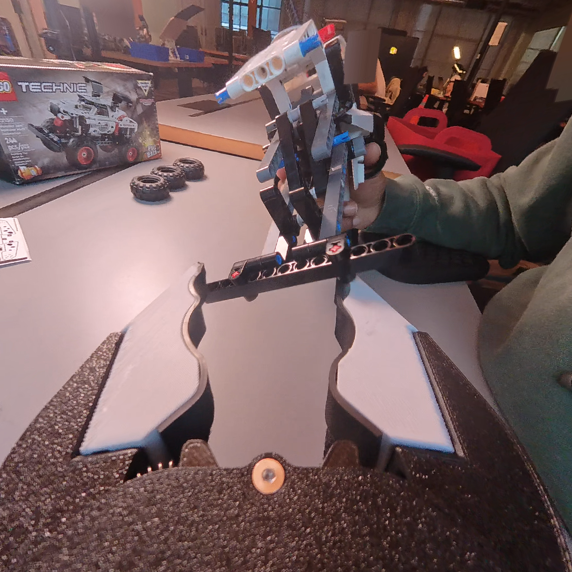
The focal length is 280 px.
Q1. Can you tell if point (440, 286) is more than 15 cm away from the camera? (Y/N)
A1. Y.

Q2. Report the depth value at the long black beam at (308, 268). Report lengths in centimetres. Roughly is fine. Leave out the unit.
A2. 12

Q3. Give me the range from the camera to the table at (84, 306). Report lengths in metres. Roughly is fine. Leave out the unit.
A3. 0.25

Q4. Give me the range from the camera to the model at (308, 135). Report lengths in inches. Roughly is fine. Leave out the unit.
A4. 7

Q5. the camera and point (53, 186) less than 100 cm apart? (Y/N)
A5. Y.

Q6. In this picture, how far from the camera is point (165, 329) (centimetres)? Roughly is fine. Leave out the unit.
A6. 9

